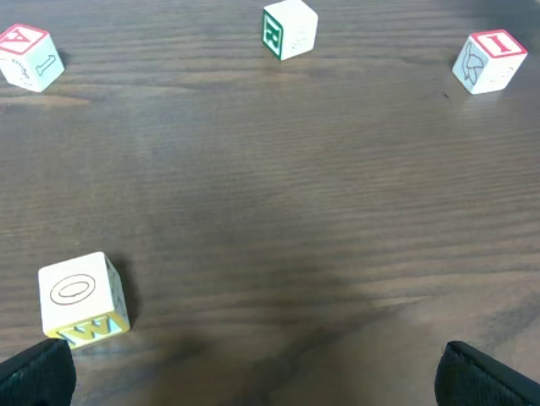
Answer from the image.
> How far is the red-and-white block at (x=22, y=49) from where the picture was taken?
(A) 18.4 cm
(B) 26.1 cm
B
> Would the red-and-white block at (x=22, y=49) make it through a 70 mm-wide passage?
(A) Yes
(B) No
A
